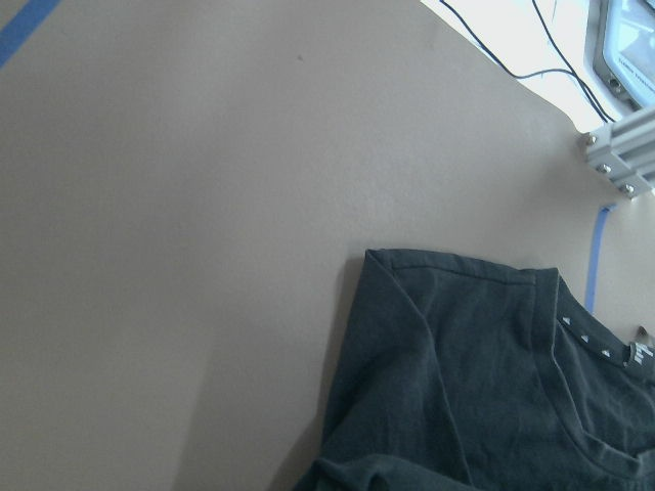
Input: Farther one, the spot at pixel column 632, row 146 or the spot at pixel column 104, row 293?
Output: the spot at pixel column 632, row 146
Input: Along the viewing direction, how far away is the spot at pixel column 410, row 233? No need to be exact. Don't use digits.
Output: thirty centimetres
Input: Could you tell me how far apart the spot at pixel column 632, row 146 and the spot at pixel column 559, row 121 really are? No need to be exact. Don't use digits.
Output: six centimetres
Input: how far away is the spot at pixel column 559, row 121 from the camera in this shot
No need to be exact. Don't use digits.
Output: forty-one centimetres
Input: Seen from the camera, which is farther off, the spot at pixel column 267, row 179 or the spot at pixel column 189, row 279?
Output: the spot at pixel column 267, row 179
